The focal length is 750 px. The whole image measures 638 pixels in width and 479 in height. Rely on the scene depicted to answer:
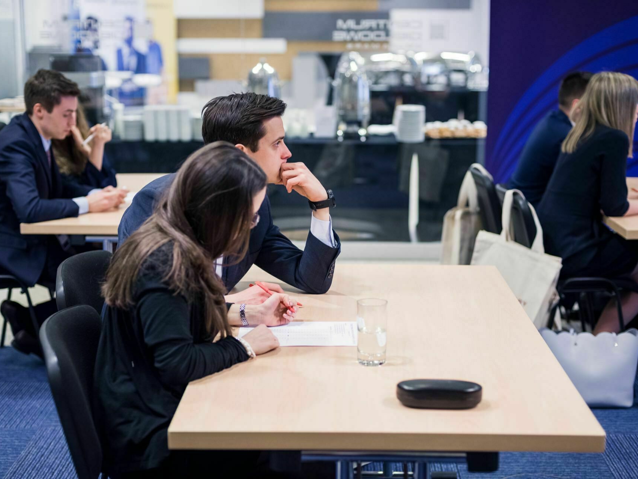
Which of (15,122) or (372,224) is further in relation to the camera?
(372,224)

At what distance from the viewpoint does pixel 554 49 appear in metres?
5.06

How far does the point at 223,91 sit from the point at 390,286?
365cm

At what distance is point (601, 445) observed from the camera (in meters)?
1.34

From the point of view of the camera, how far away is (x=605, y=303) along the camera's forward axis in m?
4.08

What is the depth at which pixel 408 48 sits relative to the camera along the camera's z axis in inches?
215

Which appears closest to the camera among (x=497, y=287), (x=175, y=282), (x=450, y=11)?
(x=175, y=282)

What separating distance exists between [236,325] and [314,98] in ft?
12.7

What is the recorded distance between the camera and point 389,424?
4.51 ft

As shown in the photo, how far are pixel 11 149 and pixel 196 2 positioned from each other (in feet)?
8.70

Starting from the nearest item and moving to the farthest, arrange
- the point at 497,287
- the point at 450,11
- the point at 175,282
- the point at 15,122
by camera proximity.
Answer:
the point at 175,282 < the point at 497,287 < the point at 15,122 < the point at 450,11

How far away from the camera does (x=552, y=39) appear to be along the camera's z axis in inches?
199

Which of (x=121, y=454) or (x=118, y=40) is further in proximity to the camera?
(x=118, y=40)

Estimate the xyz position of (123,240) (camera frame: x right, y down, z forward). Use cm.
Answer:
(-53, 0, 203)

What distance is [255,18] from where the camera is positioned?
5.51 meters

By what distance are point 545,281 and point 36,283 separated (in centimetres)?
223

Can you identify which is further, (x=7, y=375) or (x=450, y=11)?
(x=450, y=11)

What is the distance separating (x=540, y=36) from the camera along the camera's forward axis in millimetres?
5057

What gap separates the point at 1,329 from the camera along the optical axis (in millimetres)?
4124

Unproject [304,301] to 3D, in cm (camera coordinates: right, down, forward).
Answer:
(-4, 18, 214)

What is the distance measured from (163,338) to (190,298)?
0.34ft

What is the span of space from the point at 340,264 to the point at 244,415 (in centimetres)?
124

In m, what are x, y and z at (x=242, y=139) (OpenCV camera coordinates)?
(-0.22, -0.29, 2.17)
